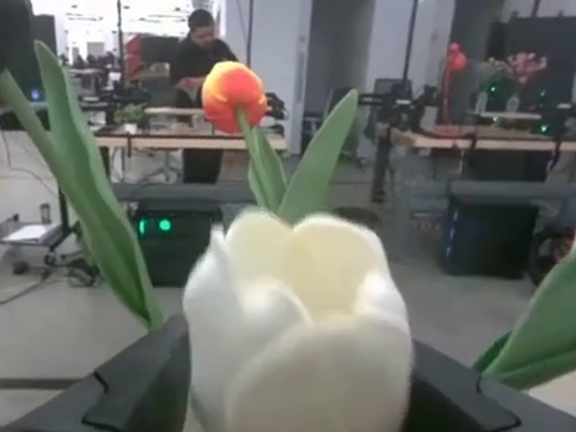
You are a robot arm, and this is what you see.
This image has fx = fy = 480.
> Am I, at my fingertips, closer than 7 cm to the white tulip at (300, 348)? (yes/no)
Yes.
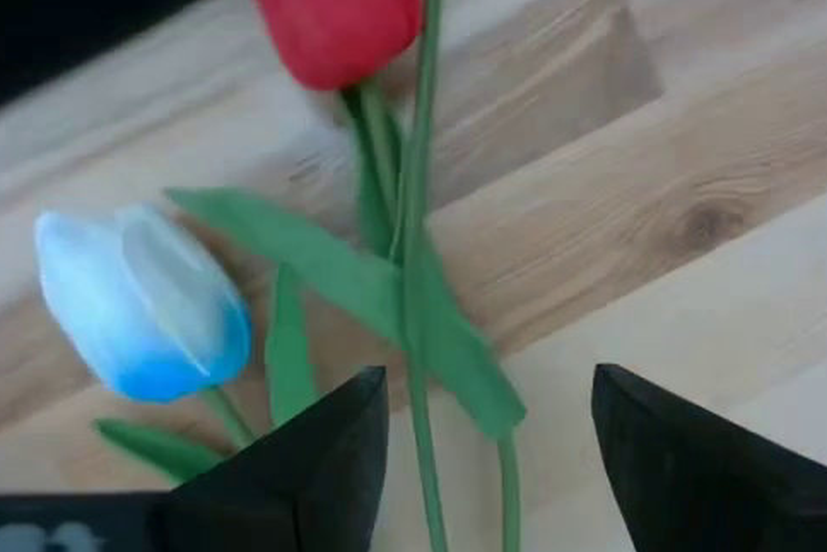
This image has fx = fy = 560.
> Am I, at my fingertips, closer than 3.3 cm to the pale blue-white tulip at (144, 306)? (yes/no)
No.
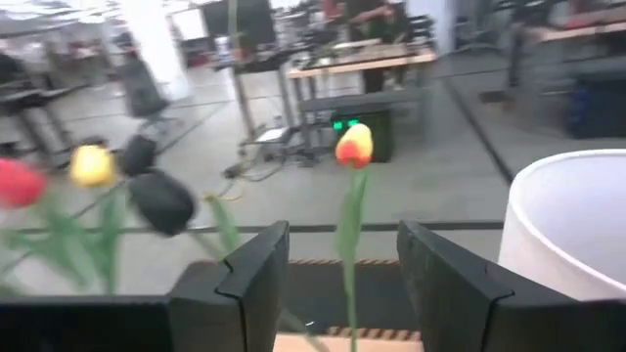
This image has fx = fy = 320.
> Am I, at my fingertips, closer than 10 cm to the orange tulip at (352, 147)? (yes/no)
No.
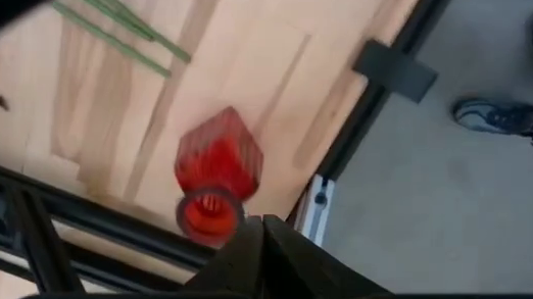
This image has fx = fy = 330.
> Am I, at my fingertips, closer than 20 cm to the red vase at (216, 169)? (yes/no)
Yes.
